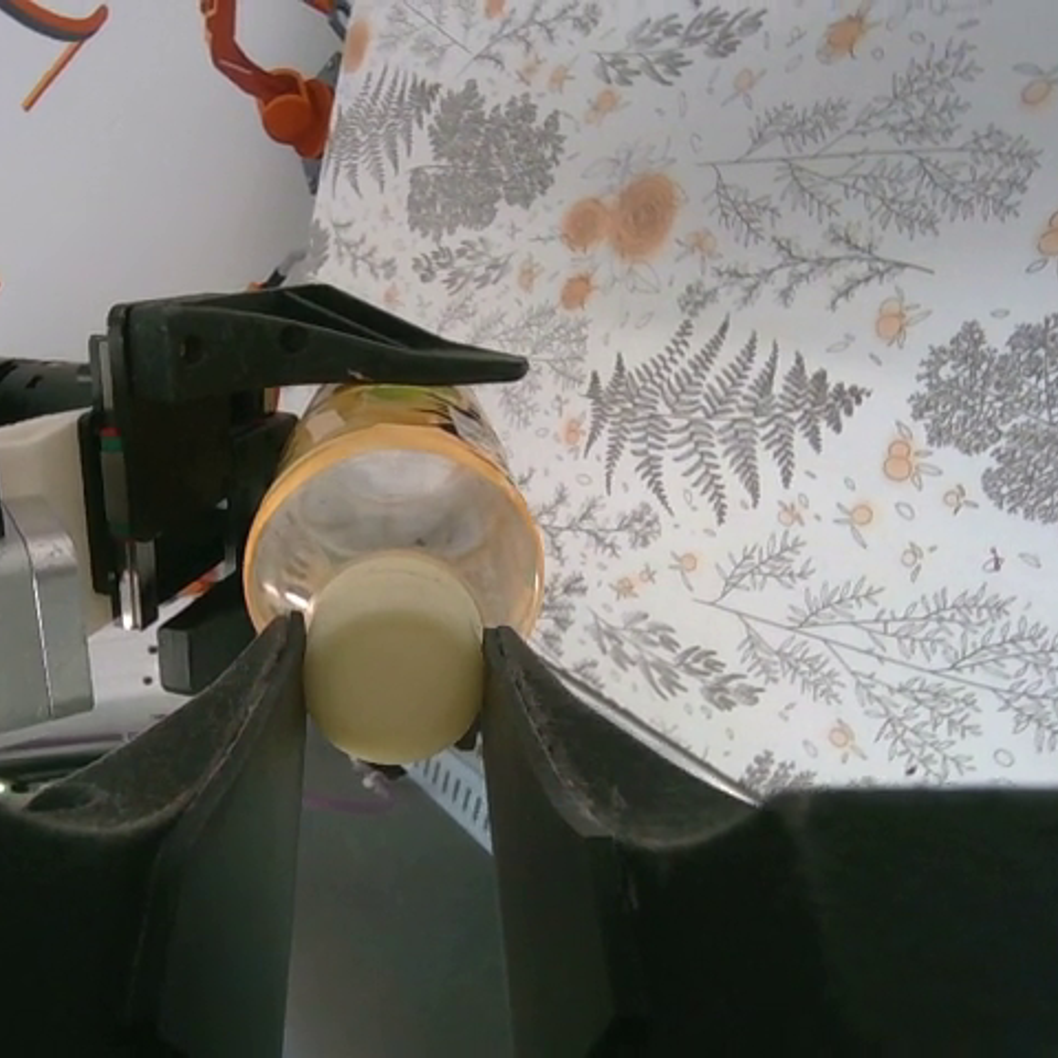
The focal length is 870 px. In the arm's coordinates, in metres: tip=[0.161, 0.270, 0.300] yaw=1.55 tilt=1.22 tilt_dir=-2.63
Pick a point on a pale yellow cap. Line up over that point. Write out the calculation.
Pale yellow cap: at (395, 622)
Spot straight below the gripper: (1035, 615)
Error right in the image ≈ 0.013 m (measured parallel to the ground, though from here the point appears left of the landing spot)
Error up in the image ≈ 0.003 m
Image right, in the arm's axes = (cos(yaw), sin(yaw)) = (cos(1.55), sin(1.55)) = (0.021, 1.000)
Image up, in the arm's axes = (-sin(yaw), cos(yaw)) = (-1.000, 0.021)
Move = error right · image right + error up · image up = 0.013 · (0.021, 1.000) + 0.003 · (-1.000, 0.021) = (-0.003, 0.013) m
New position = tip + move = (0.161, 0.270) + (-0.003, 0.013) = (0.158, 0.283) m
Length of the move = √((-0.003)² + 0.013²) = 0.013 m
Lined up to begin with (within 0.02 m)? 0.013 < 0.02, so yes
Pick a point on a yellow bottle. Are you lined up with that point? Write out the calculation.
Yellow bottle: at (366, 486)
Spot straight below the gripper: (1035, 615)
Error right in the image ≈ -0.018 m
Error up in the image ≈ 0.029 m
Image right, in the arm's axes = (cos(yaw), sin(yaw)) = (cos(1.55), sin(1.55)) = (0.021, 1.000)
Image up, in the arm's axes = (-sin(yaw), cos(yaw)) = (-1.000, 0.021)
Move = error right · image right + error up · image up = -0.018 · (0.021, 1.000) + 0.029 · (-1.000, 0.021) = (-0.029, -0.017) m
New position = tip + move = (0.161, 0.270) + (-0.029, -0.017) = (0.132, 0.253) m
Length of the move = √((-0.029)² + (-0.017)²) = 0.034 m
Lined up (within 0.02 m)? 0.034 ≥ 0.02, so no
